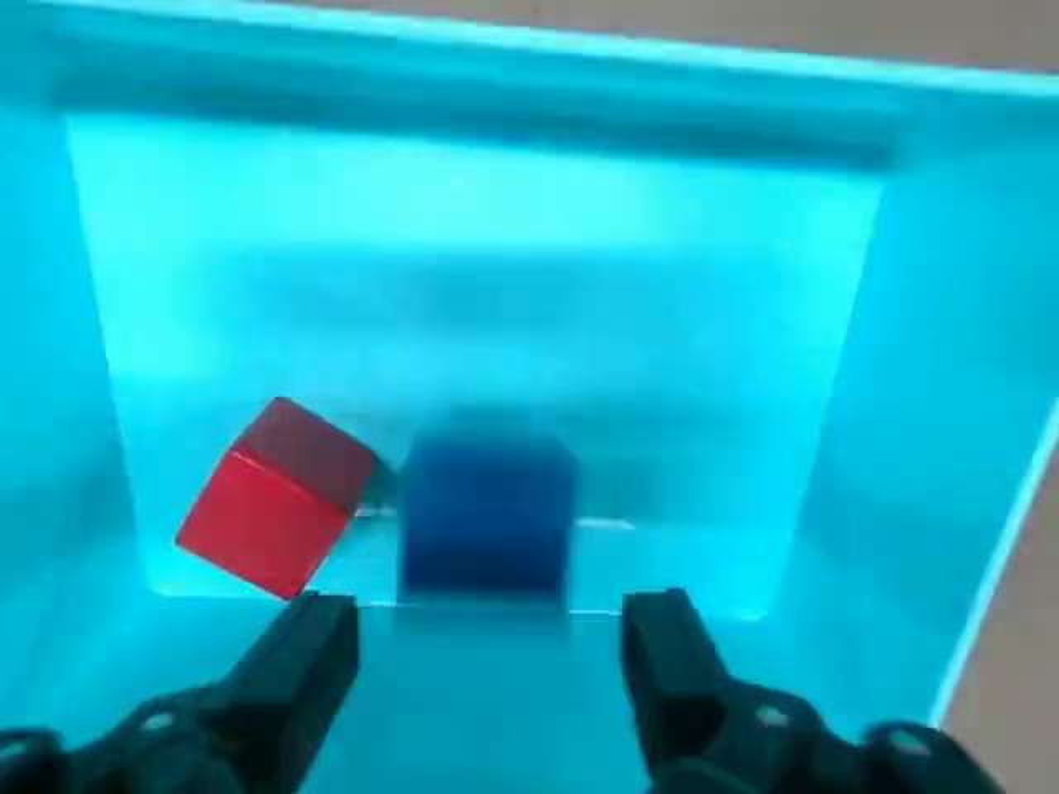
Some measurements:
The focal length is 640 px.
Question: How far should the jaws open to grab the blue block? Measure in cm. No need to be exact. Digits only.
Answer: 7

